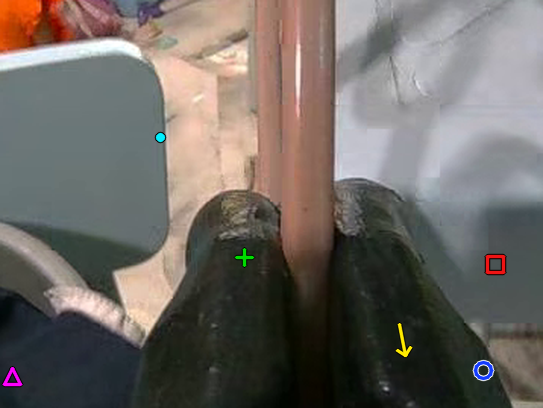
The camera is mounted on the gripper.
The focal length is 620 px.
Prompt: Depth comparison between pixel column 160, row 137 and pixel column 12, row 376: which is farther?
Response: Pixel column 160, row 137 is more distant.

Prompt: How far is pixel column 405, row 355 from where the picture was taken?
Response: It's roughly 61 mm from the lens.

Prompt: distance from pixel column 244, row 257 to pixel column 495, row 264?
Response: Best guess: 88 mm.

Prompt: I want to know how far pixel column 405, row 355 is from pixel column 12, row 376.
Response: Best guess: 250 mm.

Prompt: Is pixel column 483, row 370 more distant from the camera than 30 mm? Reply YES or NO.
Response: YES

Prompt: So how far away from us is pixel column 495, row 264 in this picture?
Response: Approximately 142 mm.

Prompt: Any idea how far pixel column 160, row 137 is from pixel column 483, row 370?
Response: Roughly 408 mm in a straight line.

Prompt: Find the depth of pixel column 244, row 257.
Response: Roughly 73 mm from the viewpoint.

